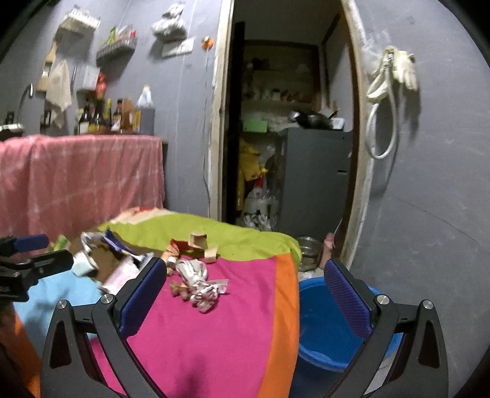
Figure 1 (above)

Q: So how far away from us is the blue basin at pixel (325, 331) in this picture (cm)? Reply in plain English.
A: It's about 39cm away.
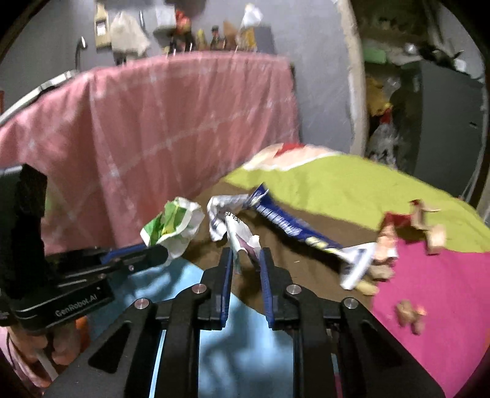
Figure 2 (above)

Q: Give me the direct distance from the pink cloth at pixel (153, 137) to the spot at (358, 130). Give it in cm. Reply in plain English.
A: My estimate is 65cm.
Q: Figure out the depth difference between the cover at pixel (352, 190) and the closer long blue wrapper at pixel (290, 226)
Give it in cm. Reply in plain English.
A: The gap is 7cm.
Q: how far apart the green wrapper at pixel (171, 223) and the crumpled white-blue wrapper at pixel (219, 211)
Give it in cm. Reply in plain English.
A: roughly 6cm
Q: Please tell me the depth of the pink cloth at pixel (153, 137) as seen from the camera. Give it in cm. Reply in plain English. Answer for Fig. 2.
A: It's 24cm away.
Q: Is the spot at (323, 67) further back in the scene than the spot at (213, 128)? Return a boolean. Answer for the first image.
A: true
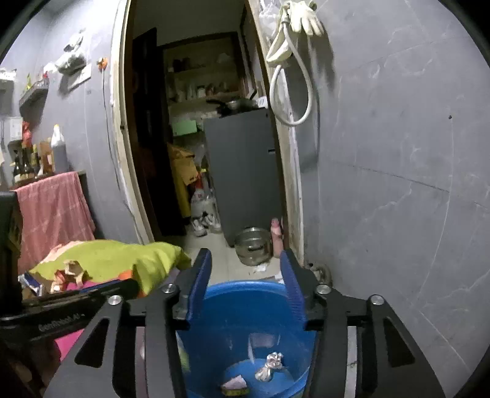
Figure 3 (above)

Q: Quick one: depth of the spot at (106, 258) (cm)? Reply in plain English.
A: Around 30cm.
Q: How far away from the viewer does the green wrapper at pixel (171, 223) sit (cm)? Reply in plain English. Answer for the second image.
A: 15cm or so.
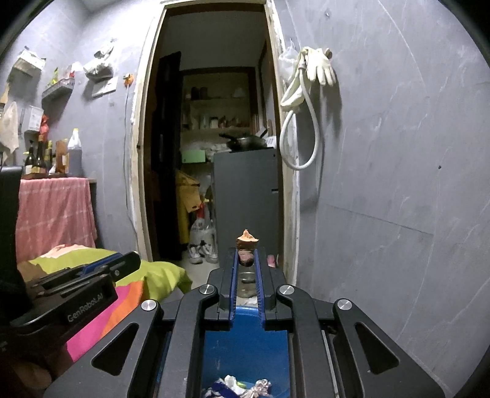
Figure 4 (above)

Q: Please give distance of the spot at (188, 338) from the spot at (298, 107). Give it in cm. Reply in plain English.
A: I get 82cm.
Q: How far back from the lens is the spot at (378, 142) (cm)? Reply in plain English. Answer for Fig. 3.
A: Estimated at 37cm.
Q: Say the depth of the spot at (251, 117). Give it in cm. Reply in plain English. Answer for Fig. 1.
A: 186cm or so.
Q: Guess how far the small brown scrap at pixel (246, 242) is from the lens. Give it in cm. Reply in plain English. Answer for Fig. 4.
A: About 12cm.
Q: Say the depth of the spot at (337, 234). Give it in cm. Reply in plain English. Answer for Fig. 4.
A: Somewhere near 65cm.
